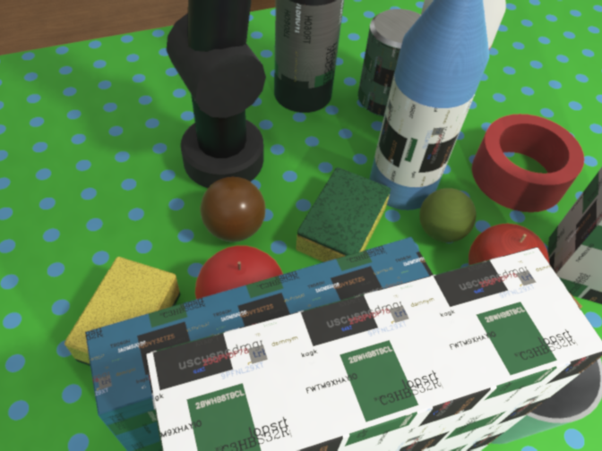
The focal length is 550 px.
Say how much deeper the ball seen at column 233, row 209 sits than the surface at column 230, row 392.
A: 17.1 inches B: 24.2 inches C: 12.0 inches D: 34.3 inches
C
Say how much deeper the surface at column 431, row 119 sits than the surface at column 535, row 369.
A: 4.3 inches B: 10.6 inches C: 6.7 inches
B
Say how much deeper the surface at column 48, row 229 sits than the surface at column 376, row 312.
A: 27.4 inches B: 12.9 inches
B
